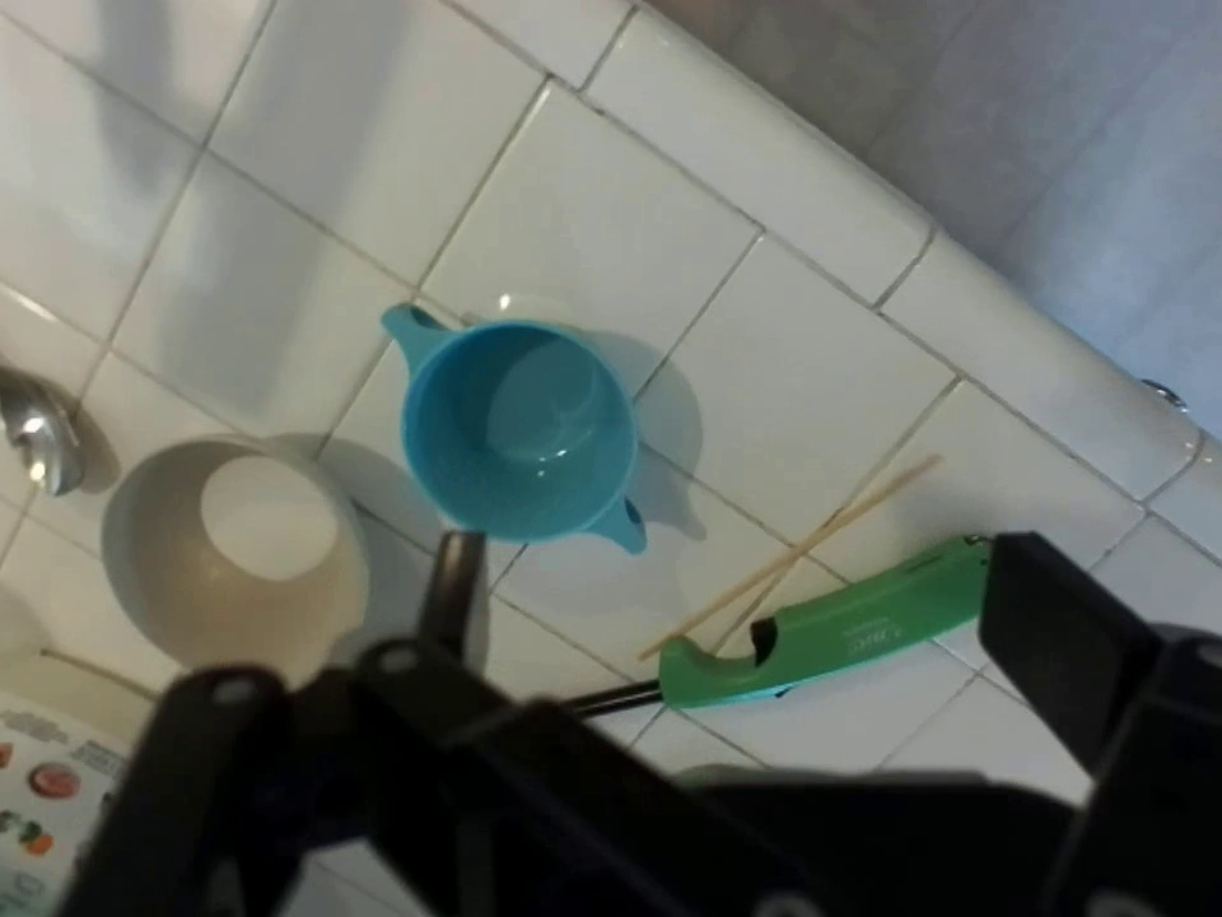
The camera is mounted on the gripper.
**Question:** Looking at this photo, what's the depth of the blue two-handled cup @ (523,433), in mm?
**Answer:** 442 mm

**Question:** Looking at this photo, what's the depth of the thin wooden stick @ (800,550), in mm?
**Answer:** 456 mm

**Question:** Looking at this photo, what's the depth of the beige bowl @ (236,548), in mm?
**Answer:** 482 mm

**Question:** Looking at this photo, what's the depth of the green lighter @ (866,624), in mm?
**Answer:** 443 mm

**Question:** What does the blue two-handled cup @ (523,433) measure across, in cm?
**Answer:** 10 cm

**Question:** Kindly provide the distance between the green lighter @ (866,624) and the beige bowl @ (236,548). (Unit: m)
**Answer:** 0.32 m

